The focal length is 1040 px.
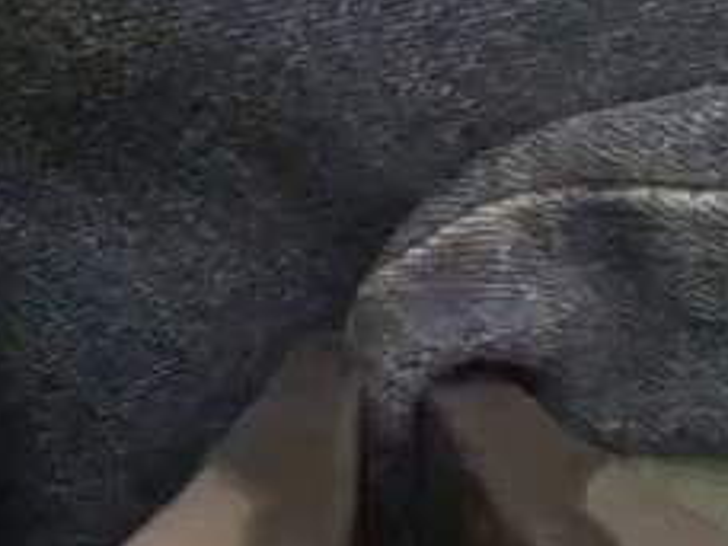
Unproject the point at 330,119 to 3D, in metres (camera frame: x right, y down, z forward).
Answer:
(-0.003, -0.014, 0.094)

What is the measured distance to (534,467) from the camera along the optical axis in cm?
7.6

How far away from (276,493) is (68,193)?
0.04 m

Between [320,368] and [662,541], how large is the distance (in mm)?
34

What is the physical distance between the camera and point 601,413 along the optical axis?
96 mm

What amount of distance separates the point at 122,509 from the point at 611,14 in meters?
0.07

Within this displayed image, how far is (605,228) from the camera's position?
0.09 m

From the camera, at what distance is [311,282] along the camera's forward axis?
3.91 inches

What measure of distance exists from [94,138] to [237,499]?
0.139ft

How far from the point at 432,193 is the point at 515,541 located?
3.9 cm

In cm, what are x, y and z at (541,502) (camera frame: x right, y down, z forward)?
(1.2, 1.5, 7.1)

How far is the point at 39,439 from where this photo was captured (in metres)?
0.10

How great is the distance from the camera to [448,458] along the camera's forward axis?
0.269ft

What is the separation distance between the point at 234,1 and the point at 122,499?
49 millimetres

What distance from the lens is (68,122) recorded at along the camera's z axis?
3.70 inches

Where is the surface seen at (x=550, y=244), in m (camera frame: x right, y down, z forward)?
(0.016, -0.003, 0.093)

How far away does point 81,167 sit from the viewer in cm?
9.5

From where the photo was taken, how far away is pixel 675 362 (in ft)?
0.32
